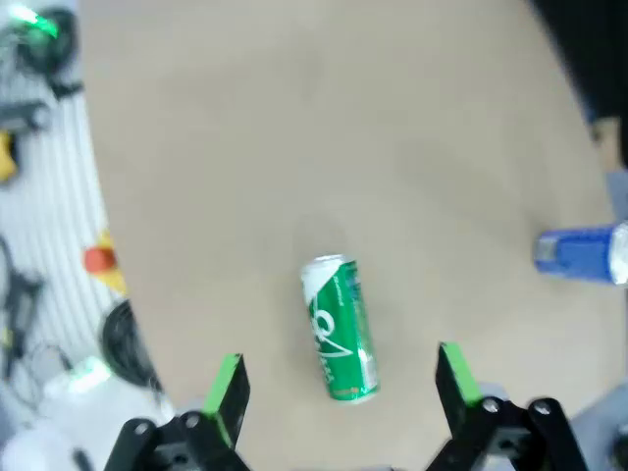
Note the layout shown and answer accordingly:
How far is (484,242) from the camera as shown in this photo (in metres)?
0.329

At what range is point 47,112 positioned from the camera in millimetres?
449

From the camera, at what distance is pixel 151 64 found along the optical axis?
0.342 meters

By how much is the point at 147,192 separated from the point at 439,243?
0.296 m

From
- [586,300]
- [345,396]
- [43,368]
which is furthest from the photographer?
[43,368]

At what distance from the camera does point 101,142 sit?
33.9 centimetres

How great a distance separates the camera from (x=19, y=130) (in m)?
0.442

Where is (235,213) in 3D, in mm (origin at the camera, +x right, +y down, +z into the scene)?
(-79, -30, 334)

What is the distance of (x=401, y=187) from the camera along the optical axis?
33.1cm

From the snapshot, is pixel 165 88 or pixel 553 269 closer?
pixel 553 269

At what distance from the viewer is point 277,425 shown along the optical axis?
0.329 metres

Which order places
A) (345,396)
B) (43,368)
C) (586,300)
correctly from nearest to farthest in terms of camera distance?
(345,396)
(586,300)
(43,368)

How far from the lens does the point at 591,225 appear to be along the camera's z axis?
326mm

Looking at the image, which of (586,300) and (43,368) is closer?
(586,300)

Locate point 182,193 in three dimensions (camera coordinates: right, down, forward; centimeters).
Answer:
(-13.7, -5.1, 33.6)

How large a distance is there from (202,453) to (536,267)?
1.172ft

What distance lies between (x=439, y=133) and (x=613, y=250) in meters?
0.200

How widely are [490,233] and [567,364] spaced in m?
0.190

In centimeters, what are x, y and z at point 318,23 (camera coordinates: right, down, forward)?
(-0.1, -24.1, 33.8)

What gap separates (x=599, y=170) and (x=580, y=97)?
9.7 centimetres

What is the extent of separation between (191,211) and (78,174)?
0.274 meters

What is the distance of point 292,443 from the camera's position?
0.329 meters
